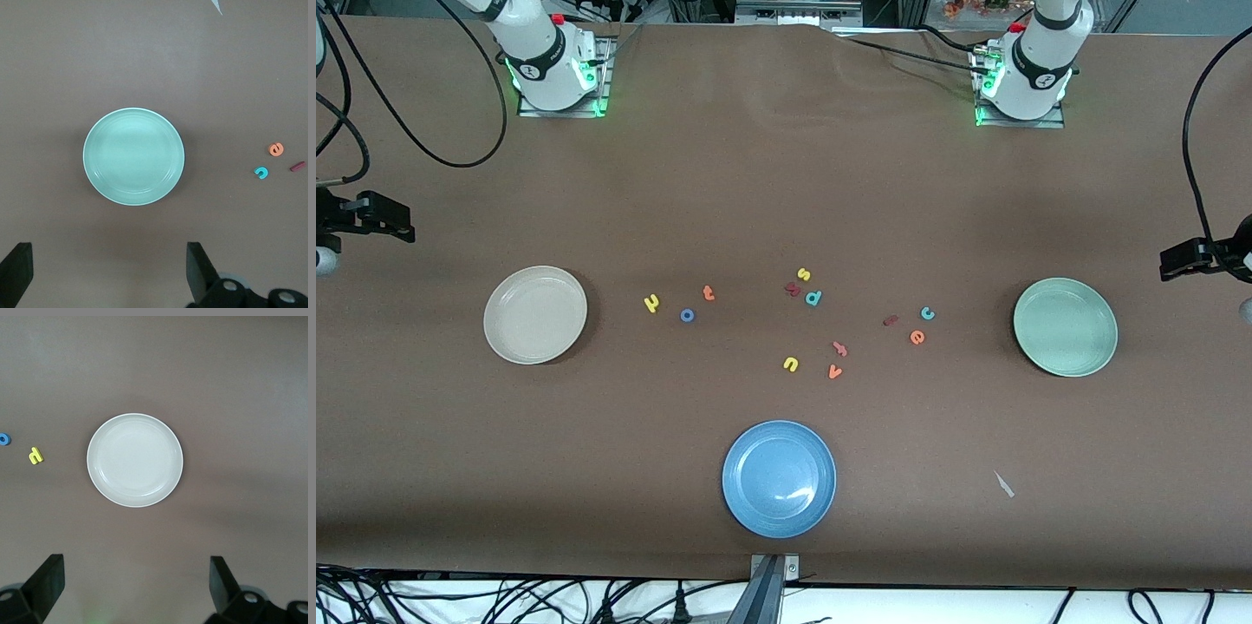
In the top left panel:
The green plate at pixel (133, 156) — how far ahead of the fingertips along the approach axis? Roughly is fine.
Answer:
Estimated 37 centimetres.
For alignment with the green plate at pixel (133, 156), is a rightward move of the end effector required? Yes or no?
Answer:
yes
